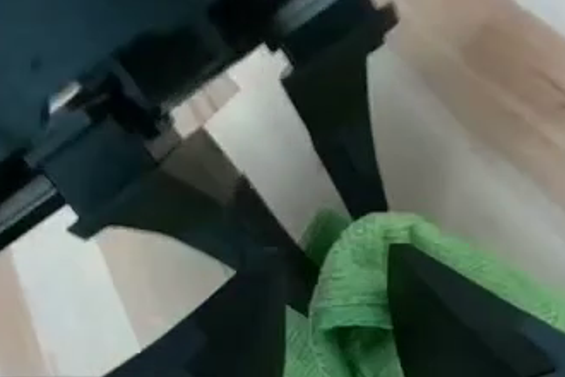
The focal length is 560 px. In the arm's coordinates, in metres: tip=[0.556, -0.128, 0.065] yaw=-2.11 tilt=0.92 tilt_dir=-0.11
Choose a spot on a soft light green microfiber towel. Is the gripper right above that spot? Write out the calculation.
Soft light green microfiber towel: at (339, 338)
Where the gripper would land: (423, 323)
Error right in the picture ~ -0.011 m
Error up in the picture ~ -0.009 m
Picture right, in the arm's axes = (cos(yaw), sin(yaw)) = (cos(-2.11), sin(-2.11)) = (-0.513, -0.858)
Picture up, in the arm's axes = (-sin(yaw), cos(yaw)) = (0.858, -0.513)
Move = error right * picture right + error up * picture up = -0.011 * (-0.513, -0.858) + (-0.009) * (0.858, -0.513) = (-0.002, 0.014) m
Goal = tip + move = (0.556, -0.128) + (-0.002, 0.014) = (0.554, -0.114) m
Distance to move = sqrt((-0.002)**2 + 0.014**2) = 0.014 m
Lined up (within 0.02 m)? 0.014 < 0.02, so yes
